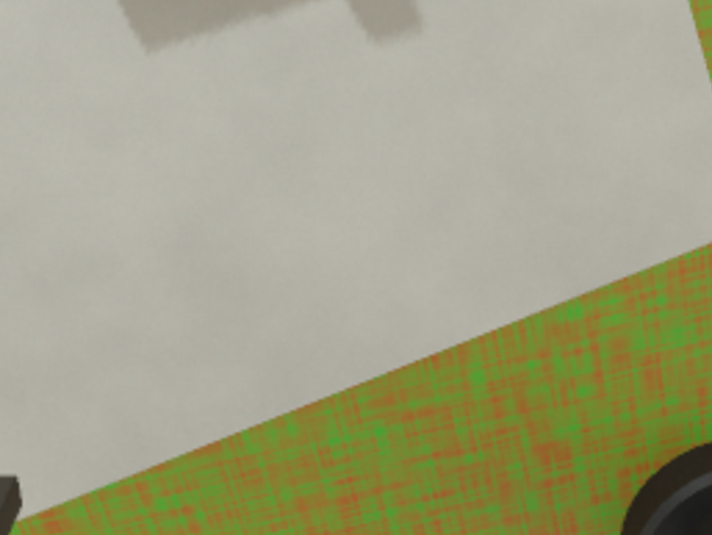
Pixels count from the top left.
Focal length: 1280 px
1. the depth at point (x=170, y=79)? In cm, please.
41.7 cm.
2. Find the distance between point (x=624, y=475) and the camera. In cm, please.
50.7 cm.
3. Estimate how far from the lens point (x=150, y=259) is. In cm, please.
44.5 cm.
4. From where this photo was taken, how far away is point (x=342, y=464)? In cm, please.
49.2 cm.
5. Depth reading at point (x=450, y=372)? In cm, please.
47.7 cm.
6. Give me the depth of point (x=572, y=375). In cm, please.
48.3 cm.
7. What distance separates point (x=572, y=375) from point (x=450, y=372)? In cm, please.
4.7 cm.
